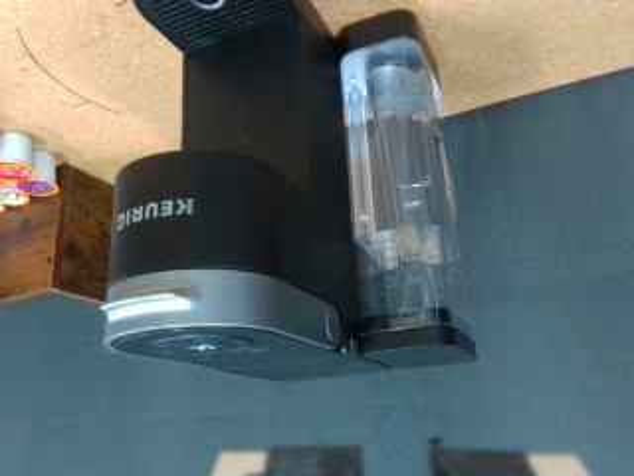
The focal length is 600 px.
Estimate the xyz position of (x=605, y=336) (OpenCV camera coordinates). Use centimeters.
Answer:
(27.2, 9.7, 59.9)

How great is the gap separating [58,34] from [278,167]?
26.2cm

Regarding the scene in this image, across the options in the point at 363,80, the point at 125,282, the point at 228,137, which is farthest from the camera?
the point at 363,80

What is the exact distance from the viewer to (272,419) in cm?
71.6

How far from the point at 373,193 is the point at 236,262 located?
0.189 m

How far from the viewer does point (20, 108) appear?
0.671 meters

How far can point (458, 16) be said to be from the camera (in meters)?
0.570

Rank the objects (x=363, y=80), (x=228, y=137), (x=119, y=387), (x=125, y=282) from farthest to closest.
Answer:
(x=119, y=387), (x=363, y=80), (x=228, y=137), (x=125, y=282)

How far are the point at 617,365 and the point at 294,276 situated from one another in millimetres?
366

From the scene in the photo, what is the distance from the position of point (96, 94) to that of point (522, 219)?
1.577ft

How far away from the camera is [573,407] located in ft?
1.933

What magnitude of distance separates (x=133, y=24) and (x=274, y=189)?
0.266m

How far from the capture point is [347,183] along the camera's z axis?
53.1 centimetres

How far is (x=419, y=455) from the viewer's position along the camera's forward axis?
0.631m

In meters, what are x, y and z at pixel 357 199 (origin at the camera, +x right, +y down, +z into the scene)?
(0.026, -0.032, 0.520)

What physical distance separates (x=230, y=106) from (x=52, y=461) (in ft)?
1.977

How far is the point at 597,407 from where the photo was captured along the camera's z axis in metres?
0.581

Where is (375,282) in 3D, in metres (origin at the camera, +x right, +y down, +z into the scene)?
(0.039, 0.037, 0.489)

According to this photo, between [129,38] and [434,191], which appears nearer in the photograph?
[434,191]

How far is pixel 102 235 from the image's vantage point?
0.830 metres

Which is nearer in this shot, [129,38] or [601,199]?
[129,38]

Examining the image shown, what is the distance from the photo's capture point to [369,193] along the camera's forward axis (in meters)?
0.517

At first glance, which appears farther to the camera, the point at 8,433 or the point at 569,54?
the point at 8,433
